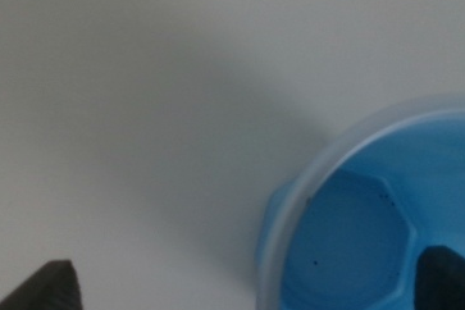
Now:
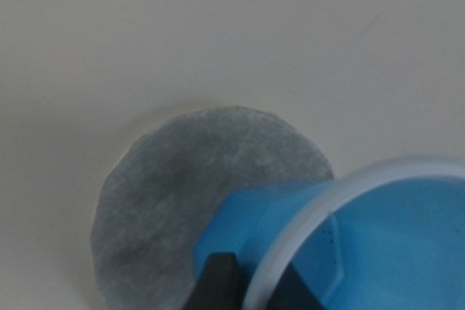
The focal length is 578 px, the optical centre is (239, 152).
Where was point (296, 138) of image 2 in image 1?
out of view
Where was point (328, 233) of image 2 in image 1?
moved
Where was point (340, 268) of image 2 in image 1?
moved
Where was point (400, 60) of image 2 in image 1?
out of view
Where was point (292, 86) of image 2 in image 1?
out of view
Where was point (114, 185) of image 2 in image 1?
out of view
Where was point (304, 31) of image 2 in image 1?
out of view
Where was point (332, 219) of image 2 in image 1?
moved
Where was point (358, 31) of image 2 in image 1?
out of view
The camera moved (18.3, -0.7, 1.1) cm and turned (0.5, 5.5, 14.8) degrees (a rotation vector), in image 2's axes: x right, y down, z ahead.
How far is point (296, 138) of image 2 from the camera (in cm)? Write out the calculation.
Match in image 1: out of view, so can't triangulate
Depth: about 21.5 cm
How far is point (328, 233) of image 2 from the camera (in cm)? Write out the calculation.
Match in image 1: it moved, so can't triangulate
Depth: about 17.9 cm
